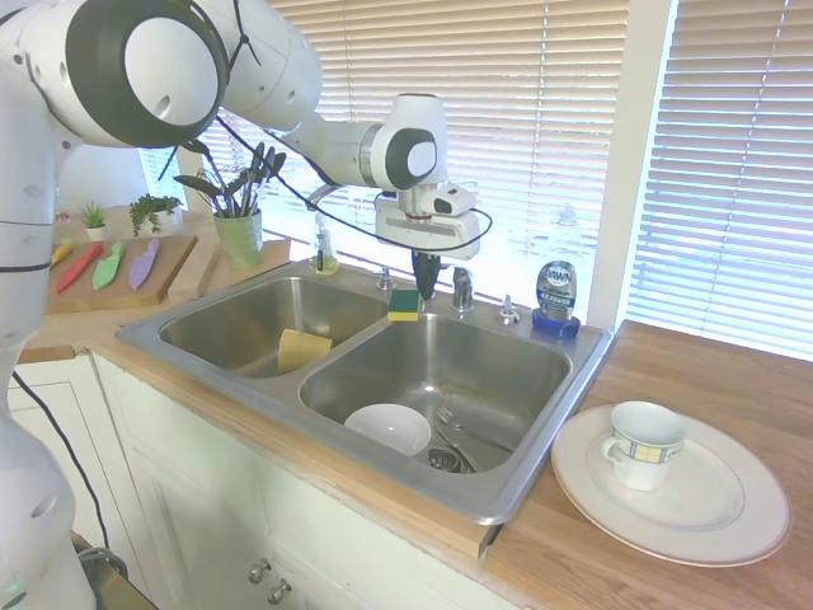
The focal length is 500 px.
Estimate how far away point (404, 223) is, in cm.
85.5
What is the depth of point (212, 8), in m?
0.419
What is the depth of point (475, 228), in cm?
79.7
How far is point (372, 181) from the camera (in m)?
0.706
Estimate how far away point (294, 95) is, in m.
0.503
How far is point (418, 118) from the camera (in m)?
0.714
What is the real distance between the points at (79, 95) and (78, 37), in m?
0.036
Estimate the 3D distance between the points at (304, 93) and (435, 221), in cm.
34.0
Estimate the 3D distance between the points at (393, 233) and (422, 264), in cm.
7.6
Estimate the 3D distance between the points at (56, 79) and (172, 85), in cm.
7.6
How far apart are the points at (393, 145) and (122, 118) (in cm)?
38.5
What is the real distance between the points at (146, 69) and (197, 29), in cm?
5.8
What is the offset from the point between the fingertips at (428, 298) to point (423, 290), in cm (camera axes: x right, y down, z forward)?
-1.0, -1.3, -1.6
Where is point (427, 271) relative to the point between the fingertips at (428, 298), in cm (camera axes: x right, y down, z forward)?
-0.4, -4.6, -4.1
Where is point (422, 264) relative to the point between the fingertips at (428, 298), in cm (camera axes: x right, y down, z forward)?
-1.3, -5.7, -4.0
